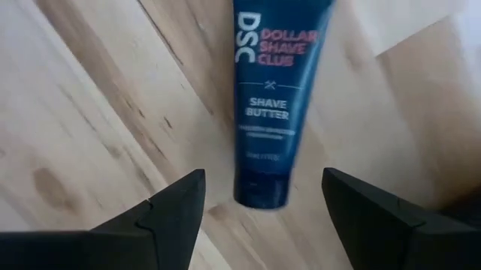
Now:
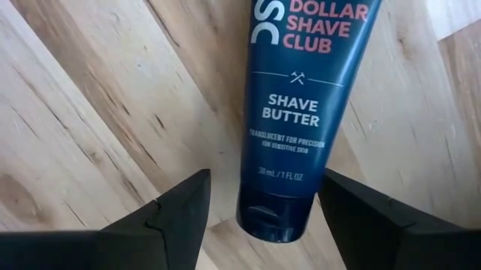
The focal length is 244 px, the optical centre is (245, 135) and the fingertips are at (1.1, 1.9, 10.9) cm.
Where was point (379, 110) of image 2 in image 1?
[337, 108]
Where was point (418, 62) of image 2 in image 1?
[363, 73]
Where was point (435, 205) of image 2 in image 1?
[389, 183]
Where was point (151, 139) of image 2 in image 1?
[161, 137]
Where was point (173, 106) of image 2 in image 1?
[178, 110]
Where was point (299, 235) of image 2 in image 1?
[283, 203]
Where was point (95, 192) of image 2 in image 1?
[115, 181]
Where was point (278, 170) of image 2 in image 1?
[261, 154]
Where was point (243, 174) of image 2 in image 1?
[237, 159]
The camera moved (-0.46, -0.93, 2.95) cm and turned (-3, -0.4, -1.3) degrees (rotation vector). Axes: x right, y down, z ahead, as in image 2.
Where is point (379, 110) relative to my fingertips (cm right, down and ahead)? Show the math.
In image 1: (337, 108)
Lens distortion: small
Without the rotation = (337, 108) rotated by (3, 0.4, 1.3) degrees = (340, 97)
Disparity in x = 340 − 379 = -39 px
Pixels from centre = 340 − 245 = 95 px
Depth = (focal length × move right − pixels from centre × move ahead) / disparity = (244 × (-0.46) − 95 × 2.95) / (-39) = (-112.24 − 280.25) / (-39) = -392.49 / (-39) = 10.1 cm
Right of the camera = (x − centre x) × depth / focal length = (379 − 245) × 10.1 / 244 = 5.5 cm
Down from the camera = (y − centre y) × depth / focal length = (110 − 135) × 10.1 / 244 = -1.0 cm
From the fingertips = (right, down, depth) − fingertips = (5.5, -1.0, 10.1) − (1.1, 1.9, 10.9) = (4.4, -2.9, -0.8) cm
Would closing now pinch that exact spot? no
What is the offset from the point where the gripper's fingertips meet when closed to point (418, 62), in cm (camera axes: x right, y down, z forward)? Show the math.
In image 1: (363, 73)
Lens distortion: small
Without the rotation = (363, 73) rotated by (3, 0.4, 1.3) degrees = (368, 62)
Disparity in x = 368 − 418 = -50 px
Pixels from centre = 368 − 245 = 123 px
Depth = (focal length × move right − pixels from centre × move ahead) / disparity = (244 × (-0.46) − 123 × 2.95) / (-50) = (-112.24 − 362.85) / (-50) = -475.09 / (-50) = 9.5 cm
Right of the camera = (x − centre x) × depth / focal length = (418 − 245) × 9.5 / 244 = 6.7 cm
Down from the camera = (y − centre y) × depth / focal length = (62 − 135) × 9.5 / 244 = -2.8 cm
From the fingertips = (right, down, depth) − fingertips = (6.7, -2.8, 9.5) − (1.1, 1.9, 10.9) = (5.6, -4.7, -1.4) cm
Would closing now pinch that exact spot? no
